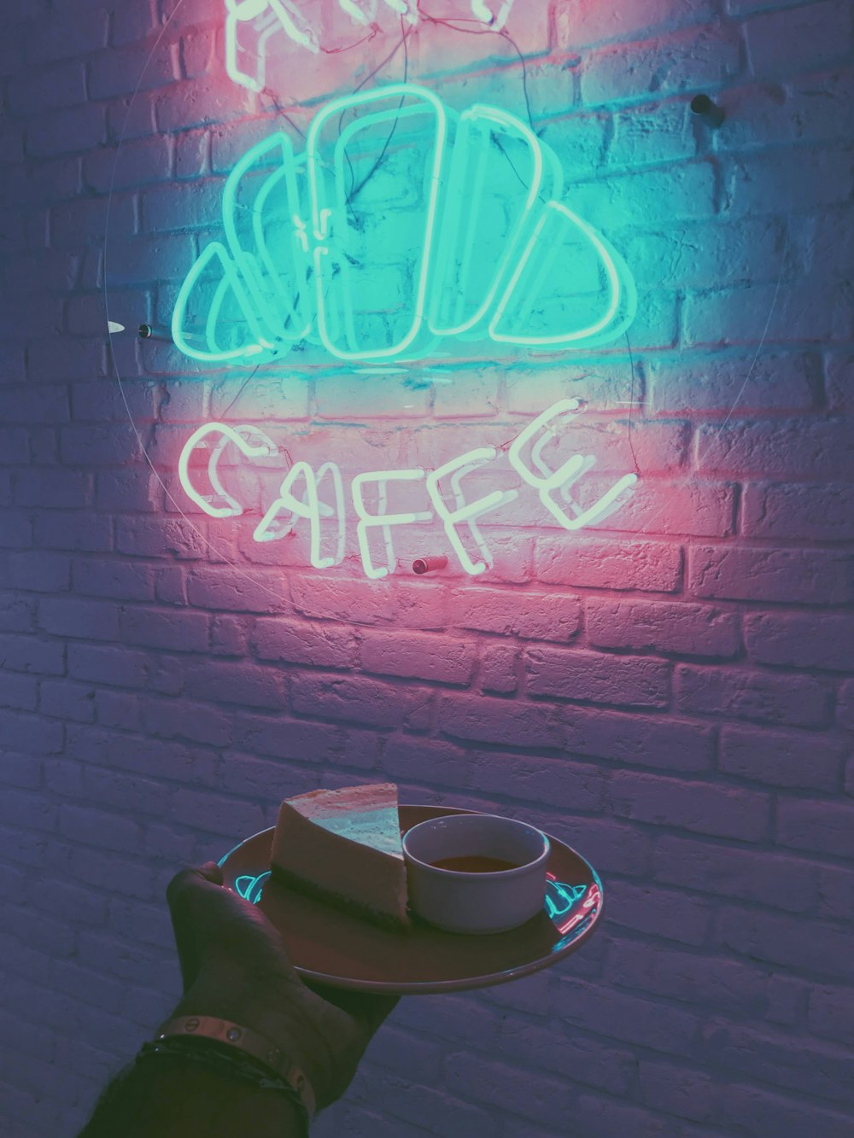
Can you estimate how wide the white ceramic cup at 476,888 actually is? Give it in centimeters. 6.9 cm
Real size comparison: the round plate at 418,946 versus the beaded bracelet at 235,1058. Which is bigger? the round plate
